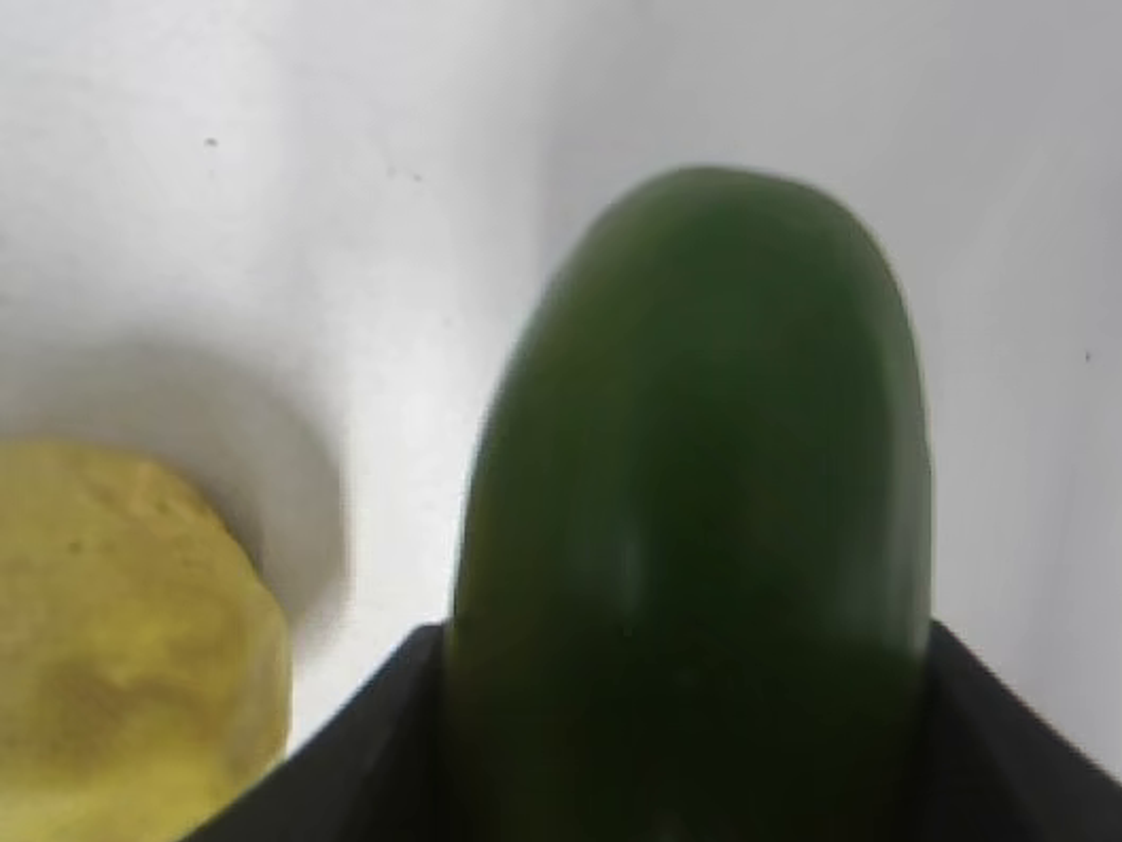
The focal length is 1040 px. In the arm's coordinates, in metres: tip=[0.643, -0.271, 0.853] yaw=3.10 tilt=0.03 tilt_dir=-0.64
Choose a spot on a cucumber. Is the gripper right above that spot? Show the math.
Cucumber: pixel (690, 620)
Spot straight below the gripper: (673, 689)
Error right in the picture ≈ 0.002 m
Error up in the picture ≈ 0.026 m
Picture right, in the arm's axes = (cos(yaw), sin(yaw)) = (cos(3.10), sin(3.10)) = (-0.999, 0.042)
Picture up, in the arm's axes = (-sin(yaw), cos(yaw)) = (-0.042, -0.999)
Move = error right · picture right + error up · picture up = 0.002 · (-0.999, 0.042) + 0.026 · (-0.042, -0.999) = (-0.003, -0.026) m
New position = tip + move = (0.643, -0.271) + (-0.003, -0.026) = (0.640, -0.297) m
Distance to move = √((-0.003)² + (-0.026)²) = 0.026 m
Lined up (within 0.02 m)? 0.026 ≥ 0.02, so no
